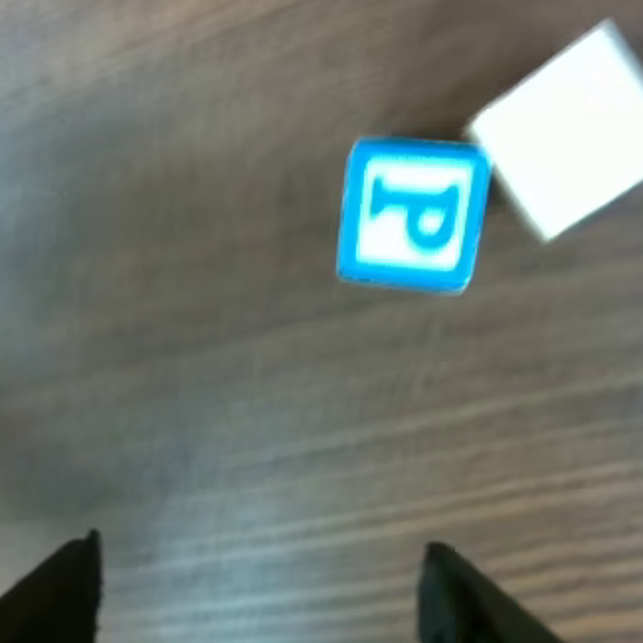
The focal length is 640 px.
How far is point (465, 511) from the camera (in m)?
0.189
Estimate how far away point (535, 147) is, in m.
0.132
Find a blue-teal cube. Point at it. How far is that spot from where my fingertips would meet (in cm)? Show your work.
Where the fingertips would meet: pixel (257, 572), depth ~ 9.5 cm
Blue-teal cube: pixel (416, 181), depth ~ 13.8 cm
Forward = object depth - fingertip depth = 13.8 - 9.5 = 4.3 cm
Right of the fingertips ~ 3.4 cm
Down from the fingertips ~ -6.8 cm
Distance = sqrt(forward**2 + right**2 + down**2) = sqrt(4.3**2 + 3.4**2 + (-6.8)**2) = 8.7 cm
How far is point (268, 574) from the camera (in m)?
0.212
